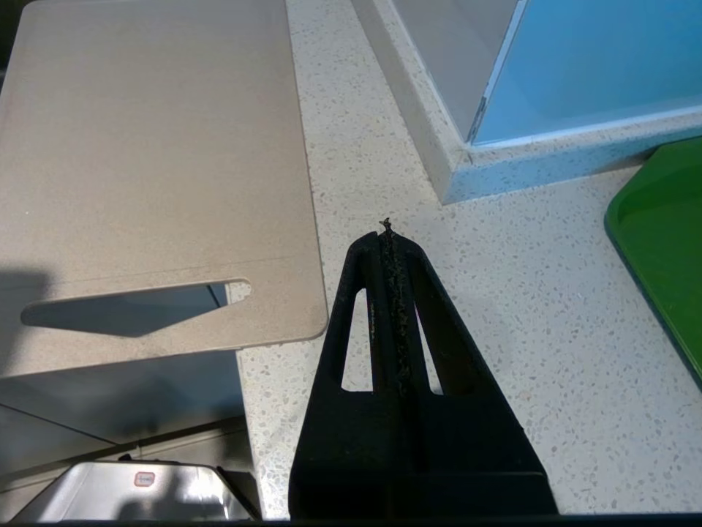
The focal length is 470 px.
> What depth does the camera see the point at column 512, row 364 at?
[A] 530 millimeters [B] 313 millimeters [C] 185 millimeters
[B] 313 millimeters
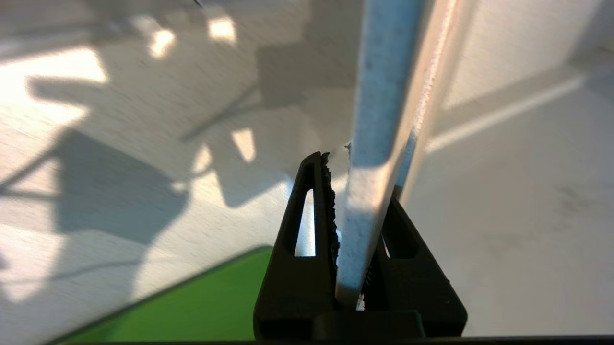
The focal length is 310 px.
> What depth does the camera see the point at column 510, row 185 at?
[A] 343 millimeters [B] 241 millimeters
[A] 343 millimeters
